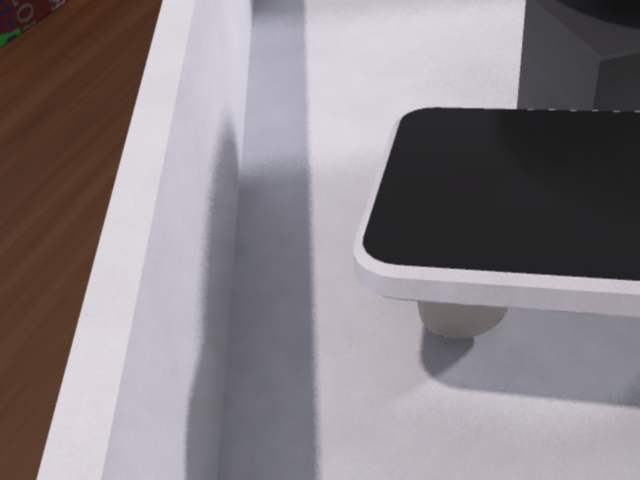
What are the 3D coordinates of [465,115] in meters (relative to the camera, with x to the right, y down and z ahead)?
(0.036, -0.031, 0.212)

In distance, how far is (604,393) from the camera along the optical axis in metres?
0.198

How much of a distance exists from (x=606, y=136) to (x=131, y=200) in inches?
4.41

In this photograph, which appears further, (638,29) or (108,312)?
(638,29)

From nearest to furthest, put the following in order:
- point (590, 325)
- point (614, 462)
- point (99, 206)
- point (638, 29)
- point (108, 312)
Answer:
point (108, 312)
point (614, 462)
point (590, 325)
point (638, 29)
point (99, 206)

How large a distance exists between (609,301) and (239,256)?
120 mm

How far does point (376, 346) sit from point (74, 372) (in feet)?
0.352

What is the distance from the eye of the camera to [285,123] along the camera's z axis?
0.298 metres

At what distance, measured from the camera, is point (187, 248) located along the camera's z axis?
175mm

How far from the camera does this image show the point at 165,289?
0.151 metres

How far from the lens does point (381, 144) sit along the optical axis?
28.3cm

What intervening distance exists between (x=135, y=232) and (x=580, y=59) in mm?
151

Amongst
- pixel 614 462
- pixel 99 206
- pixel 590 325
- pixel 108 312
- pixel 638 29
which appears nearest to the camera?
pixel 108 312

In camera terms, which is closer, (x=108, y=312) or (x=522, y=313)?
(x=108, y=312)

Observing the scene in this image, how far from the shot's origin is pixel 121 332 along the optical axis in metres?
0.125

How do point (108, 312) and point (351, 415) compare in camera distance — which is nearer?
point (108, 312)

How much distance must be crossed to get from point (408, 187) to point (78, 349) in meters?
0.087

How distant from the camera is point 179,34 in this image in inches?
7.78

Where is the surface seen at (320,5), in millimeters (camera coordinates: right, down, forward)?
(0, -102, 367)

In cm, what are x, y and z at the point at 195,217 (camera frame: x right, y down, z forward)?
(-2.8, -0.5, 18.8)

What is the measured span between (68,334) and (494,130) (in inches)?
4.95

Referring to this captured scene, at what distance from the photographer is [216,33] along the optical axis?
0.806ft

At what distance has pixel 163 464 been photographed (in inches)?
5.50
